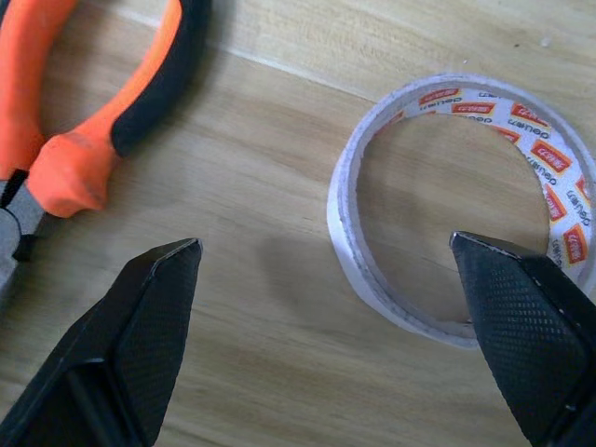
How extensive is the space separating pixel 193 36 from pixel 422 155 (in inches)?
3.52

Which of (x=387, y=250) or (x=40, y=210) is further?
(x=387, y=250)

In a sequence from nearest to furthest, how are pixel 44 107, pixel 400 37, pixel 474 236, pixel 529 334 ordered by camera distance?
pixel 529 334
pixel 474 236
pixel 44 107
pixel 400 37

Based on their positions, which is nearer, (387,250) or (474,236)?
(474,236)

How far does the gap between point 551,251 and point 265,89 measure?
120 mm

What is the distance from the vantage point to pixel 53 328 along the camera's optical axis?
10.9cm

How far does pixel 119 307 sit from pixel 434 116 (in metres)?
0.125

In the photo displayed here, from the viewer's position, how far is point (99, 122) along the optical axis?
107 millimetres

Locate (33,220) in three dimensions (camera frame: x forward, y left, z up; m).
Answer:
(0.103, 0.073, 0.001)

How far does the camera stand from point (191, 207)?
0.122 metres

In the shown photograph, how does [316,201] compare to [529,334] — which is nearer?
[529,334]

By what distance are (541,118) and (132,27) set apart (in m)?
0.147

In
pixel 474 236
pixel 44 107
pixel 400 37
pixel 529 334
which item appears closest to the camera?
pixel 529 334

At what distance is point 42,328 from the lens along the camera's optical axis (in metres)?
0.109

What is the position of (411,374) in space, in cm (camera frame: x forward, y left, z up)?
(12.3, -4.0, -5.1)

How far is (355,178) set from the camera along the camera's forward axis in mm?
106

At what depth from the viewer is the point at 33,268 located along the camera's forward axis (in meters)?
0.111

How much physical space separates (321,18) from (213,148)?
68mm

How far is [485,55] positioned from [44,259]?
0.177m

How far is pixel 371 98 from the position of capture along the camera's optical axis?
5.40 inches

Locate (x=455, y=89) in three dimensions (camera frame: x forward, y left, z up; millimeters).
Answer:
(127, -57, 46)

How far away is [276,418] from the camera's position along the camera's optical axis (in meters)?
0.116

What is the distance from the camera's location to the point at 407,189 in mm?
132
